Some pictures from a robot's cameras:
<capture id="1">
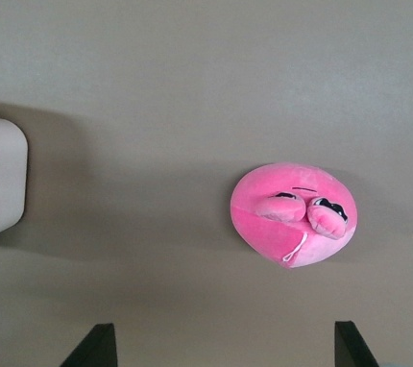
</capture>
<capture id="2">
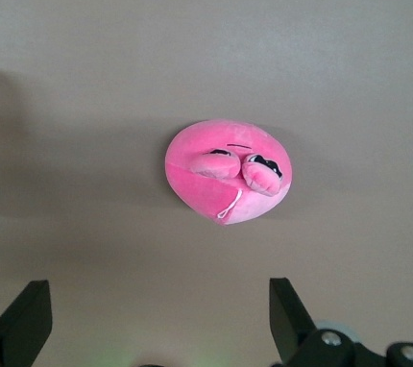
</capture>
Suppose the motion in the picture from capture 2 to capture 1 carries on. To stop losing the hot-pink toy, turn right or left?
right
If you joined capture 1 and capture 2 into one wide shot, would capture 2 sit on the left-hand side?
no
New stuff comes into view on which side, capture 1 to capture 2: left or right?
right
